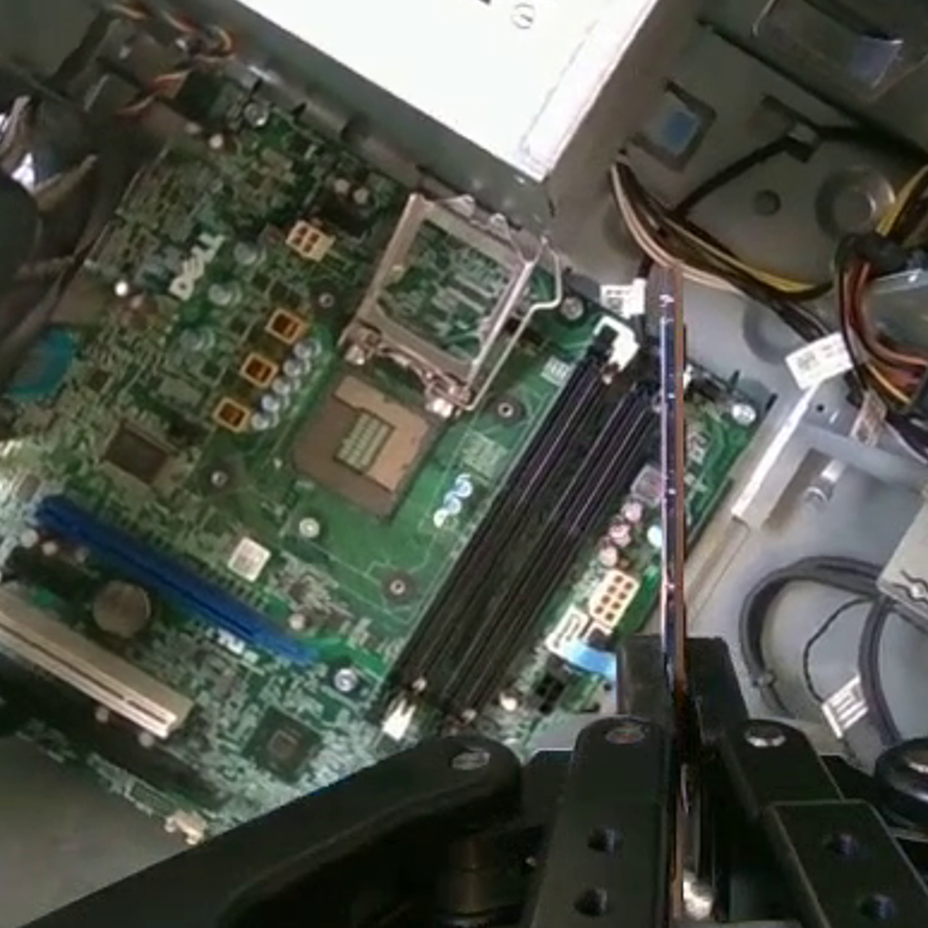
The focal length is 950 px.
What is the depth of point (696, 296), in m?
0.349
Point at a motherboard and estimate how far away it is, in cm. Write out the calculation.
Location: (305, 507)
Edge pixels: (143, 807), (480, 212)
Size in the image = sqrt((480 - 143)**2 + (807 - 212)**2) = 684 px
True size ~ 24.8 cm
Depth = focal length * true size / size in the image = 950 * 24.8 / 684 = 34.4 cm
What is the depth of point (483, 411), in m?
0.340
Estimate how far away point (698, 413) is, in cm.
34.2
